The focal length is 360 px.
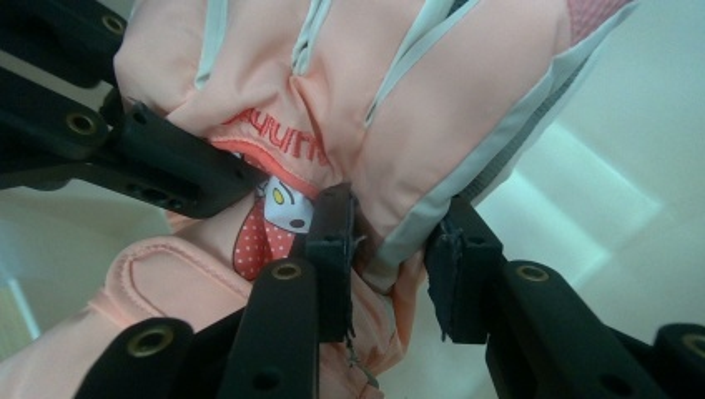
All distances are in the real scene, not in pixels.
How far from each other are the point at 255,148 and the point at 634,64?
0.293 metres

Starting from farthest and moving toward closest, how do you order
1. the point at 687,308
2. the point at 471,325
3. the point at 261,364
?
the point at 687,308
the point at 471,325
the point at 261,364

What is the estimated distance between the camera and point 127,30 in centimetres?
8.8

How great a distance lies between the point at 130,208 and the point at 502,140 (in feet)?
0.760

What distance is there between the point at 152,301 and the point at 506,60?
8.6cm

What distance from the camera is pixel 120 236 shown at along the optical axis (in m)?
0.224

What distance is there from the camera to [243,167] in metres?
0.088

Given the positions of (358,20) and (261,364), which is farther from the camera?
(358,20)

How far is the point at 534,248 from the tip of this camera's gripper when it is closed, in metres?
0.143

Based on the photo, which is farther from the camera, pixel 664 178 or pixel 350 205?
pixel 664 178

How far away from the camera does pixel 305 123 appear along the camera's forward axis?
8.5 centimetres

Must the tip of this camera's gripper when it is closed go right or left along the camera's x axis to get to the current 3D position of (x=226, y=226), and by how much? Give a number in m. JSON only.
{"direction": "left", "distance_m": 0.040}

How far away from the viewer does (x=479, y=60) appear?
0.217 feet

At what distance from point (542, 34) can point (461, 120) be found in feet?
0.063

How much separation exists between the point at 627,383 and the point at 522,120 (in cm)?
4.5

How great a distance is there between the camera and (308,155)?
0.087 m

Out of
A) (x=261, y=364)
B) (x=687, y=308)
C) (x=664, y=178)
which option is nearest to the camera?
(x=261, y=364)

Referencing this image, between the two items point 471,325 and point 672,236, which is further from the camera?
point 672,236

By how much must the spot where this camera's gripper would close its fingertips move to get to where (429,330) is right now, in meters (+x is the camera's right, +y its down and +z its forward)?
(0.035, 0.067, 0.091)

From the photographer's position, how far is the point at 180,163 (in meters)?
0.089

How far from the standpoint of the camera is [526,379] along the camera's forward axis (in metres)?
0.061

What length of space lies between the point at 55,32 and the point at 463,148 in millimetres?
102

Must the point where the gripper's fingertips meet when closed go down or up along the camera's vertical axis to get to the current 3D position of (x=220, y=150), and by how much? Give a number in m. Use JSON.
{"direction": "up", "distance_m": 0.019}

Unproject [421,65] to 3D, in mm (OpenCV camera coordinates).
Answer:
(14, -27, 72)

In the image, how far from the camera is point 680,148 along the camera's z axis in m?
0.231

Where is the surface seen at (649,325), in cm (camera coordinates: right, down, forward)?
(16.4, 7.0, 19.8)

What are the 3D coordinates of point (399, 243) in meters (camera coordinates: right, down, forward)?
(0.011, 0.011, 0.087)
